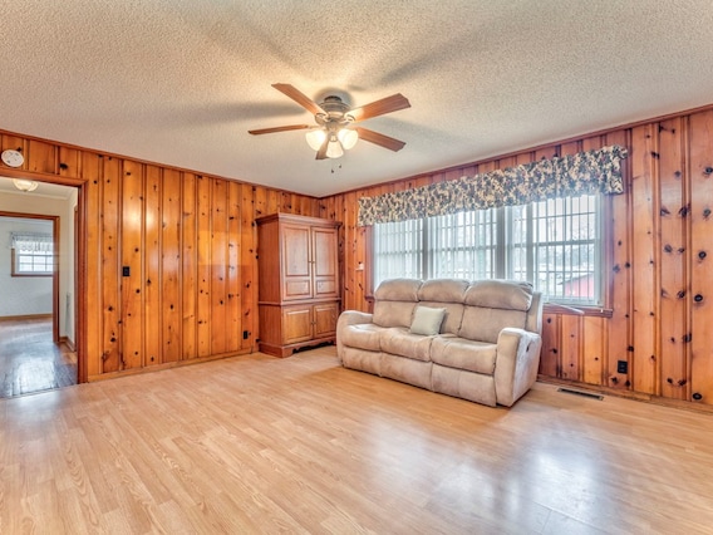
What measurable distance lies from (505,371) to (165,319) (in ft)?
12.9

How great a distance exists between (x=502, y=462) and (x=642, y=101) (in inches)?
115

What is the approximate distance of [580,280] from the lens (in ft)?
11.7

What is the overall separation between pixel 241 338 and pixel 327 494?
356cm

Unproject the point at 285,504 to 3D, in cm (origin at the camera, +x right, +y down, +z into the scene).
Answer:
(-36, 120, 173)

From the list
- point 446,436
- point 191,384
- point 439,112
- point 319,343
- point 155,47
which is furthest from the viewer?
point 319,343

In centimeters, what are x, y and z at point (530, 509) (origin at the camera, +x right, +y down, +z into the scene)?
(85, 119, 170)

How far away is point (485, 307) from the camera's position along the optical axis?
12.2ft

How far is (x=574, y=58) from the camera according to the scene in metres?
2.18

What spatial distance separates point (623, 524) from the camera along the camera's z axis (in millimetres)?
1594

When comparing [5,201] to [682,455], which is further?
[5,201]

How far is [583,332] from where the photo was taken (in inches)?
138

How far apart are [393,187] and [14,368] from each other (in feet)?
17.7

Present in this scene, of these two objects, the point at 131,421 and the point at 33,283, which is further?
the point at 33,283

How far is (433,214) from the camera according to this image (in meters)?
4.66

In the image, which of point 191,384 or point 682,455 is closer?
point 682,455

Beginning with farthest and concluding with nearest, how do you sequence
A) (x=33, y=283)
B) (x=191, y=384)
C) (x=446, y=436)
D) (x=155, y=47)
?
1. (x=33, y=283)
2. (x=191, y=384)
3. (x=446, y=436)
4. (x=155, y=47)

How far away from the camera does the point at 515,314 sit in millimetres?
3523

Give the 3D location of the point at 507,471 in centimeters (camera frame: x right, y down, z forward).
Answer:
(88, 119, 202)

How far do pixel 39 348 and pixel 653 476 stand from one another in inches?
283

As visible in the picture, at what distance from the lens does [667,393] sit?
3063 millimetres

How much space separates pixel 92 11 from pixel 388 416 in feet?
10.4

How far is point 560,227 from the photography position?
3705mm
